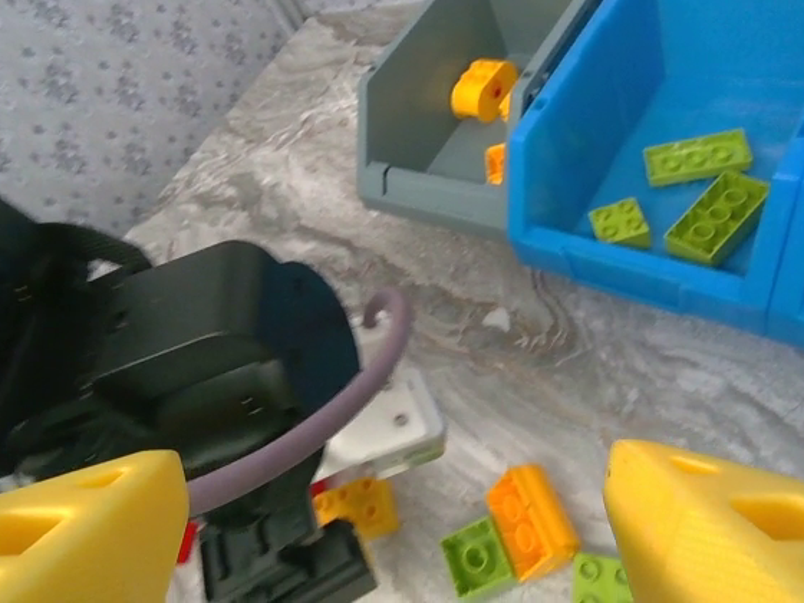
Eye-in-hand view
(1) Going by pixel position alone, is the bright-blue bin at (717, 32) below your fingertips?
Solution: no
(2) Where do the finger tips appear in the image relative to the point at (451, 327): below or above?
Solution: below
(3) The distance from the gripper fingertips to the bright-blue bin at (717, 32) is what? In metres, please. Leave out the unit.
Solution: 0.446
